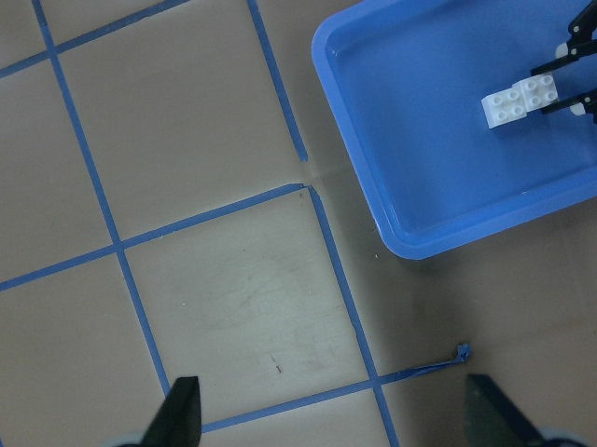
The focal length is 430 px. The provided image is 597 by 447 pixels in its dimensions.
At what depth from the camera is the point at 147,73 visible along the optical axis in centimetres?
49.7

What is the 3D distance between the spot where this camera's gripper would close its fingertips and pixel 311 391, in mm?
368

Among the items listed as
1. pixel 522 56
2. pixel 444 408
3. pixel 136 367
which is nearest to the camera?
pixel 522 56

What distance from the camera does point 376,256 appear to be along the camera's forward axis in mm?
483

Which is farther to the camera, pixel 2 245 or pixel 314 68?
pixel 2 245

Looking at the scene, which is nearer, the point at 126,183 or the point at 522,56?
the point at 522,56

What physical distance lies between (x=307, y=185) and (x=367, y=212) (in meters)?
0.074

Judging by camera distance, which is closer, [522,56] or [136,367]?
[522,56]

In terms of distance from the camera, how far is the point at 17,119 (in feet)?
1.697

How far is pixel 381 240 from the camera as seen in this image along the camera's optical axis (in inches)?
18.96

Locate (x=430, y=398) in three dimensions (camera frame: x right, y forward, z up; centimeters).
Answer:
(14.6, 48.8, -19.5)

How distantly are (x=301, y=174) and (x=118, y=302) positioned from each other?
10.57 inches

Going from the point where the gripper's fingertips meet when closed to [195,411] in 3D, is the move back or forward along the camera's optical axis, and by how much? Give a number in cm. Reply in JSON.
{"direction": "back", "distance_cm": 2.1}

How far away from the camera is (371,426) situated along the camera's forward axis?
1.630 feet

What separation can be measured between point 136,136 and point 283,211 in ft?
0.632

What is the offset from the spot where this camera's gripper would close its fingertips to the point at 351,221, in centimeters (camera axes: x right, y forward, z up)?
(4.4, 32.4, 6.2)

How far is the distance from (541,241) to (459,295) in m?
0.104

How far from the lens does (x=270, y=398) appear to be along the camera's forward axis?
19.98 inches

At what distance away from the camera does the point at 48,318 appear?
53.0 centimetres

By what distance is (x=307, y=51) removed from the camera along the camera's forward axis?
0.477 m

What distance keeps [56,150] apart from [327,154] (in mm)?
323

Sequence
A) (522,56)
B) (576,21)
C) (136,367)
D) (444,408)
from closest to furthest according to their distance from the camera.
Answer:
(576,21) → (522,56) → (444,408) → (136,367)

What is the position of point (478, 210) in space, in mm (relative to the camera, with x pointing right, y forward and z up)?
(192, 466, 16)

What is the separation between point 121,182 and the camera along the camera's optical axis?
50.9cm

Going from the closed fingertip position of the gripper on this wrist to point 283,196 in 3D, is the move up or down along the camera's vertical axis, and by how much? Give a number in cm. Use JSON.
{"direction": "up", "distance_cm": 9.0}

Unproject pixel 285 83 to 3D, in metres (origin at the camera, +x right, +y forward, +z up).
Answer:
(-0.017, 0.481, 0.158)

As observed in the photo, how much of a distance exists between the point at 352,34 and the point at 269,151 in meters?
0.152
